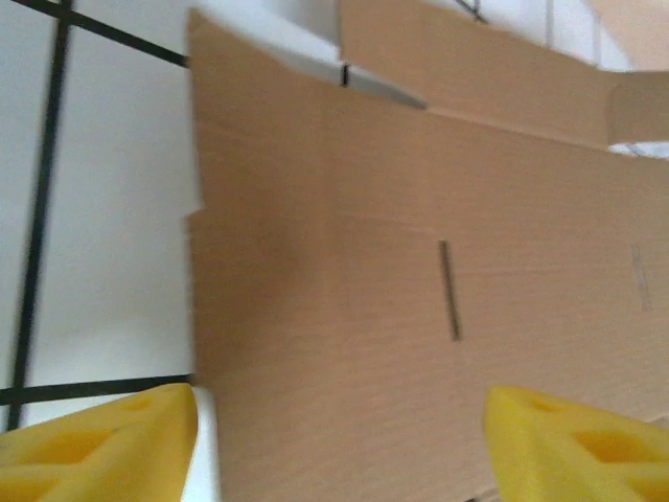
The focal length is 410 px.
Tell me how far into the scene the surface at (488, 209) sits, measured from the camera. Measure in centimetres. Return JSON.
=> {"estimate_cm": 18.3}
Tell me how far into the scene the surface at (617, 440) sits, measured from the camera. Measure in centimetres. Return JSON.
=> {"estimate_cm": 7.0}
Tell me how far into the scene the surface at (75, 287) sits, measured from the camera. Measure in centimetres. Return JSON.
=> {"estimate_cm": 11.0}
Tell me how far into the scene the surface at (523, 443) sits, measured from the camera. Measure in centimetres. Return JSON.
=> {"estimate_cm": 7.6}
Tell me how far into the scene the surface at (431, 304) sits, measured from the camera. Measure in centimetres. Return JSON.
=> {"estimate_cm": 16.3}
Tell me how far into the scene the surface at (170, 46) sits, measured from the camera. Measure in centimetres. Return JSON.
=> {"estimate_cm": 12.9}
